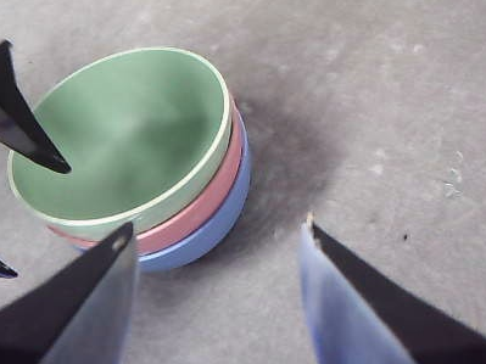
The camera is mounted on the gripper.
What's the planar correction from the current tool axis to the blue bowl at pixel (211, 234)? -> left 0.4 centimetres and down 11.4 centimetres
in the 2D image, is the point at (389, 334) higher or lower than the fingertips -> lower
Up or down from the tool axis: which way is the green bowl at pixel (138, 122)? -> down
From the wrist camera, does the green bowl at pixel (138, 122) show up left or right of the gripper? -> left
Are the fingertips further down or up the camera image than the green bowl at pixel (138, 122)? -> down
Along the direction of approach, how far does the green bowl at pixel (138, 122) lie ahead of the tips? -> about 28.5 centimetres
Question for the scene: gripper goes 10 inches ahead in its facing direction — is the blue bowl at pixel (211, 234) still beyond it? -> no
